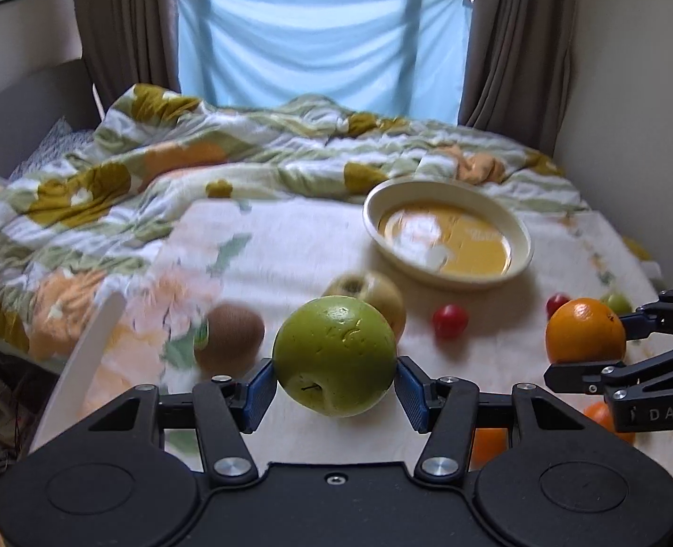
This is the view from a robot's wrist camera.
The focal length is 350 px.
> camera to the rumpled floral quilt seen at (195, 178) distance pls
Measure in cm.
76.5 cm from the camera.
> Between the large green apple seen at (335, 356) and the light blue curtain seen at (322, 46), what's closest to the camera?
The large green apple is closer to the camera.
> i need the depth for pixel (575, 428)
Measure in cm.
I'd estimate 7.0 cm.
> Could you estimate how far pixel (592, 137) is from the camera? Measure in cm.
The camera is 95.5 cm from pixel (592, 137).
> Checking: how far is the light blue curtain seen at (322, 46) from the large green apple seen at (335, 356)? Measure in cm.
approx 153.0 cm
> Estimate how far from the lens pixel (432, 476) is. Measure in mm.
57 mm, roughly.
